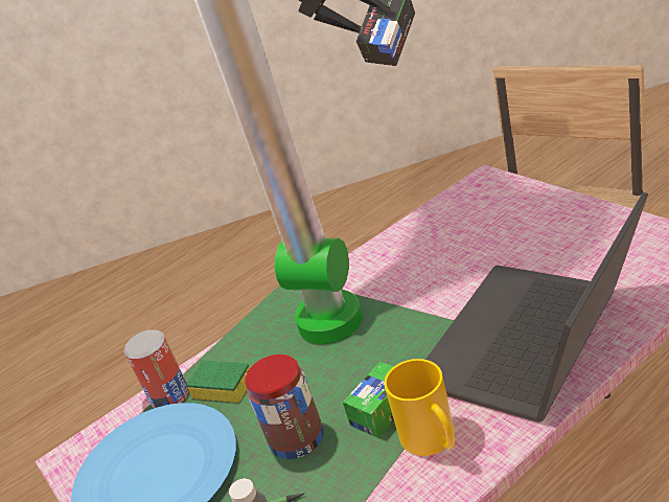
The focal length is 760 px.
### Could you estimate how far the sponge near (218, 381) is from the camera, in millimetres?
Depth: 1205 millimetres.

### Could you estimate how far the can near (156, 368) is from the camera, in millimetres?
Depth: 1179 millimetres.

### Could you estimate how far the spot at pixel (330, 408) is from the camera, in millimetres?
Depth: 1141 millimetres.

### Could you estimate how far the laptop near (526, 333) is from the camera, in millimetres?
Depth: 1156 millimetres.

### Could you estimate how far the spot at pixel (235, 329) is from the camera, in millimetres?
Depth: 1363 millimetres.

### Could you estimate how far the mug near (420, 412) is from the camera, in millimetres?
Depth: 979 millimetres.

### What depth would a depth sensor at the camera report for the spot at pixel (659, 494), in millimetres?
Roughly 1917 millimetres.

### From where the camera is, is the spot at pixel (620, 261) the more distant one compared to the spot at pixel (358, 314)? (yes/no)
no

